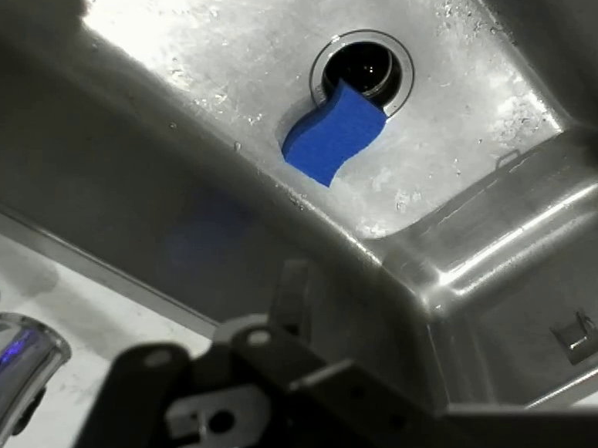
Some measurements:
Along the camera's viewing axis, the spot at pixel (581, 428) is 89 millimetres out.
Taking depth into account, the spot at pixel (215, 165) and the blue sponge at (336, 133) are 141 millimetres apart.
Seen from the camera, the blue sponge at (336, 133) lies at a depth of 643 millimetres.
The spot at pixel (234, 304) and the spot at pixel (121, 116) sit about 218 millimetres from each other.
